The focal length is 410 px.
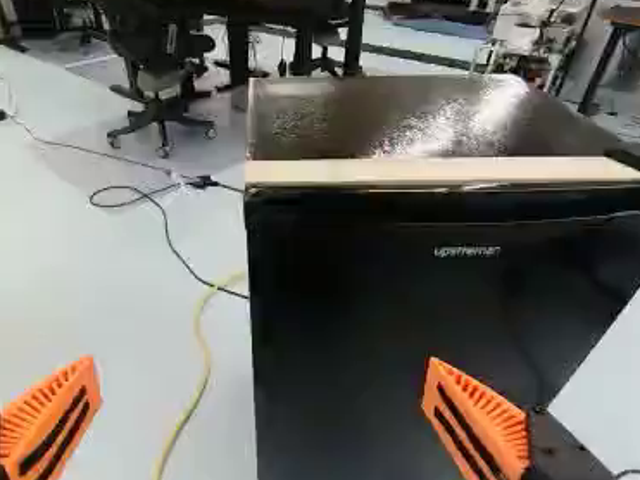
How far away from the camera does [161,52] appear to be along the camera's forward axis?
76.20 inches

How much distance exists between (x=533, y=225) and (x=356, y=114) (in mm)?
270

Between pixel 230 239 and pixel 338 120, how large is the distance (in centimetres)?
118.8

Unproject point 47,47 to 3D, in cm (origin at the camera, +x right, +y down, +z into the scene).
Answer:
(-310.5, -220.2, 451.9)

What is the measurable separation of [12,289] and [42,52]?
13.727ft

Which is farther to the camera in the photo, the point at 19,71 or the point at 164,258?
the point at 19,71

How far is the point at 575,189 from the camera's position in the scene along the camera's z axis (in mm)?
456

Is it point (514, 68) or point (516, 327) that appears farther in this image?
point (514, 68)

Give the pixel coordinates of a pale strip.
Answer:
[452,171]

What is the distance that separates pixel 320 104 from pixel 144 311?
0.992m

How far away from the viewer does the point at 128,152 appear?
2.335 m

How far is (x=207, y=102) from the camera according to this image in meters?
3.121

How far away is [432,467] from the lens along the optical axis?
75.3 centimetres

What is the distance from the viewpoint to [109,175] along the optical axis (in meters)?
2.092

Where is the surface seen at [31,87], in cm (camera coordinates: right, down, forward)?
(-242.8, -129.7, 329.9)

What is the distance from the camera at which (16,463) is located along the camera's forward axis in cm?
10.2

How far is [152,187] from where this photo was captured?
2013mm

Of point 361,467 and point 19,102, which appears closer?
point 361,467
